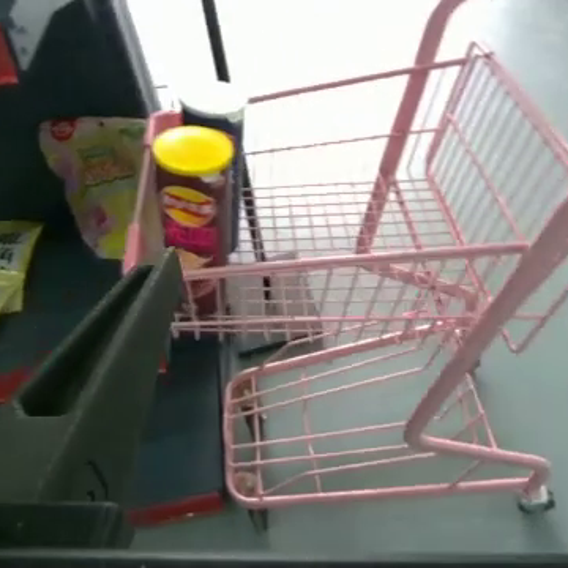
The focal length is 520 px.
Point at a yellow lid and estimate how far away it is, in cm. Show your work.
Position in the image: (193, 149)
Edges: (153, 151), (234, 151)
Size in pixels = 234 - 153 = 81 px
Real size ≈ 6.9 cm
Distance from the camera = focal length × real size / size in pixels = 520 × 6.9 / 81 = 44.3 cm
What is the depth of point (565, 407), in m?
1.179
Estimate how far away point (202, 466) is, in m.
0.972
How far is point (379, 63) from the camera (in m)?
2.320
